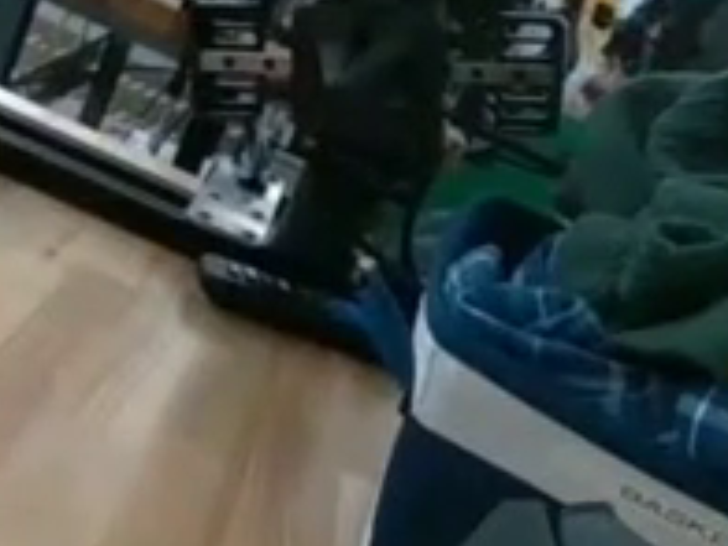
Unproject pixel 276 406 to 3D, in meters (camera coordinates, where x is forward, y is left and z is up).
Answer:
(0.611, 0.043, -0.068)

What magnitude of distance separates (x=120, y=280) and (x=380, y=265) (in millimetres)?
156

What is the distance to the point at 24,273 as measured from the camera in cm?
63.0

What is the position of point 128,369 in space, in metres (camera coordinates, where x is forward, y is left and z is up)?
(0.576, 0.110, -0.046)

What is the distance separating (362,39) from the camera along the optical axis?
23.20 inches

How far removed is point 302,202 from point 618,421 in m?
0.390

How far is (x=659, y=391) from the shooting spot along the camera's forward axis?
38.9cm

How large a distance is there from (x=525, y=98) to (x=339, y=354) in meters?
0.209

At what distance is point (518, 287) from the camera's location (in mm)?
422

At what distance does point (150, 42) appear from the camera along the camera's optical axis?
169.6 centimetres

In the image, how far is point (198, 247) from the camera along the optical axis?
0.759 metres

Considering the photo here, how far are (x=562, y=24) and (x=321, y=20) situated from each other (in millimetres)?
116

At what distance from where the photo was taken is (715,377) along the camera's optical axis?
0.385 metres

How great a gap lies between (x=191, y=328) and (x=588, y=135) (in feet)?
0.789

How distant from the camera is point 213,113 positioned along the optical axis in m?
0.616

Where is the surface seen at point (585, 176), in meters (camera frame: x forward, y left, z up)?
(0.534, -0.099, 0.043)

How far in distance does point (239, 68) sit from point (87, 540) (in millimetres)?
260

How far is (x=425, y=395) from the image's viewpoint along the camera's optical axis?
41.0 centimetres
